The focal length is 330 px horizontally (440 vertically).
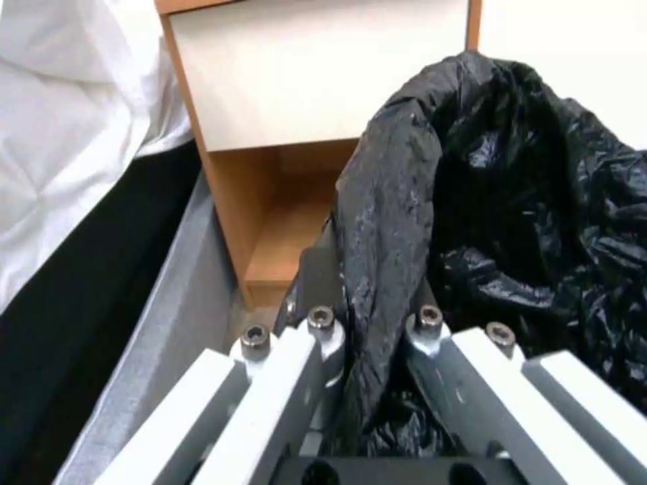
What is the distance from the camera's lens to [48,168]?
0.945 ft

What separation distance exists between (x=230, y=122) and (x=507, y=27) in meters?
0.360

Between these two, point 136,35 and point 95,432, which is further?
point 136,35

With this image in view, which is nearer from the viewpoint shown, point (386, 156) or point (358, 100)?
point (386, 156)

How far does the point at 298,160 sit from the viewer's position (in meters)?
0.849

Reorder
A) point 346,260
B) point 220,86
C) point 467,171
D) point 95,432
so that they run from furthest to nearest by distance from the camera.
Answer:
point 220,86 → point 95,432 → point 467,171 → point 346,260

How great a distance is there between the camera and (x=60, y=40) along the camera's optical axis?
0.262 meters

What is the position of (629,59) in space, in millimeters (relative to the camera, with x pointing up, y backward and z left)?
(158, -375, -350)

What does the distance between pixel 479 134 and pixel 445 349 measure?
101 millimetres

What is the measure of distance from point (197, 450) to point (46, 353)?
1.192ft

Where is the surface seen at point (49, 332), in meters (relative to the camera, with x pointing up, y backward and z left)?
(-0.069, -0.329, 0.279)

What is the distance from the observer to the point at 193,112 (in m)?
0.470

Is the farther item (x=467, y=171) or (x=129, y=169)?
(x=129, y=169)

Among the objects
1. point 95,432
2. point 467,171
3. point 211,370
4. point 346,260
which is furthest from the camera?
point 95,432

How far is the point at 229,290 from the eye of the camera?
2.171 ft

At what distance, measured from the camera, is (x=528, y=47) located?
37.9 centimetres

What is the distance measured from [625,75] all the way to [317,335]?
1.641 ft

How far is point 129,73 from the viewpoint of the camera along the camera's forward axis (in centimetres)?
30.4

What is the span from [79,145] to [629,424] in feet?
1.289

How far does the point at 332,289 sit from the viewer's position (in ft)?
0.350

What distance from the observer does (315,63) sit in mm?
404

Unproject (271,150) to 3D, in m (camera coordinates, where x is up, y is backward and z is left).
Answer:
(0.166, -0.792, 0.126)

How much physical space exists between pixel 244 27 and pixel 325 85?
0.362 ft
